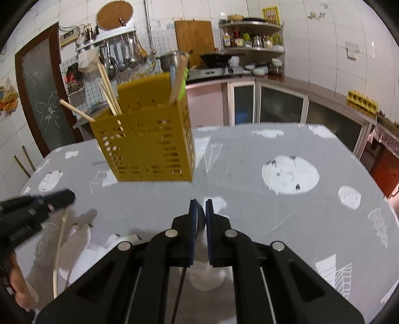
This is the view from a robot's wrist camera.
**Question:** Give me the range from the camera to the spot at pixel [87, 183]. In cm, please.
**Answer:** roughly 26.7 centimeters

**Question:** Give me the range from the camera to the table at [249, 174]. In cm, please.
**Answer:** roughly 24.4 centimeters

**Question:** Give me the range from the camera to the spot at pixel [306, 100]. In cm, please.
**Answer:** roughly 85.2 centimeters

**Question:** Give me the range from the camera to the spot at pixel [233, 186]. In cm, please.
**Answer:** roughly 22.9 centimeters

**Question:** Give me the range from the camera to the spot at pixel [240, 112]. In cm, please.
**Answer:** roughly 135.1 centimeters

